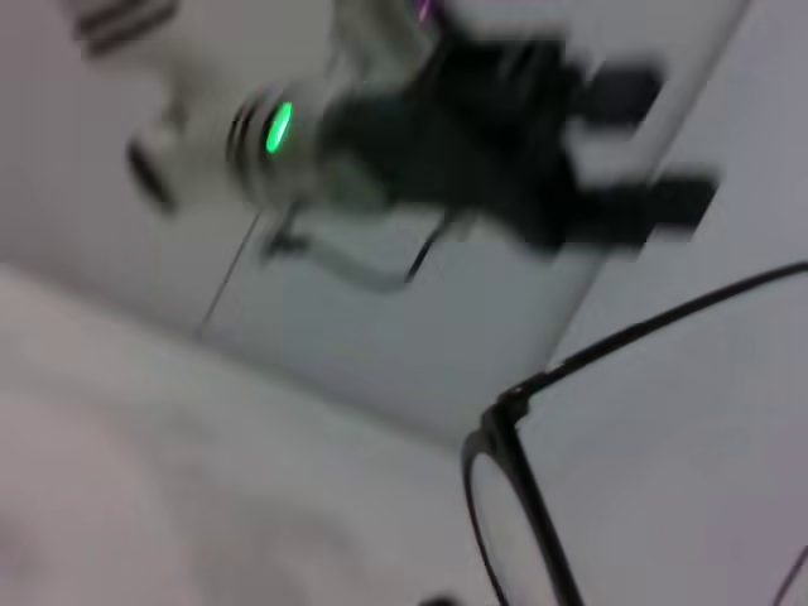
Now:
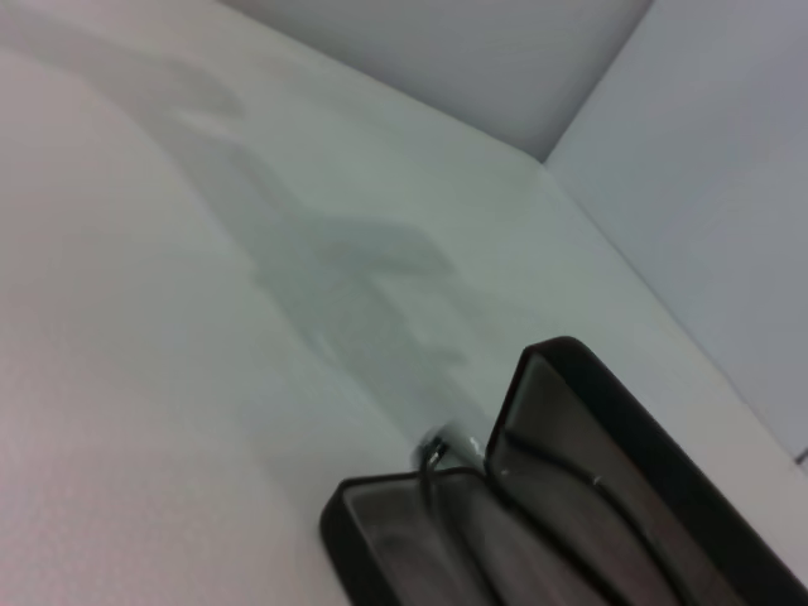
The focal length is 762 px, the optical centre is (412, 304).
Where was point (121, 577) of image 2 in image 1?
out of view
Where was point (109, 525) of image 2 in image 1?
out of view
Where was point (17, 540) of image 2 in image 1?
out of view
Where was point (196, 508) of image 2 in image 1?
out of view
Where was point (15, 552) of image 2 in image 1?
out of view
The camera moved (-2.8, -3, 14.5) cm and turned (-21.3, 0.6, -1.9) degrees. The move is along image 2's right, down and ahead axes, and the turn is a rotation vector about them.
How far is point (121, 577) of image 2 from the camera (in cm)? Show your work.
In image 1: out of view, so can't triangulate
Depth by eye ≈ 15.9 cm
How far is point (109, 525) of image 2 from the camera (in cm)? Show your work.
In image 1: out of view, so can't triangulate
Depth by eye ≈ 16.6 cm
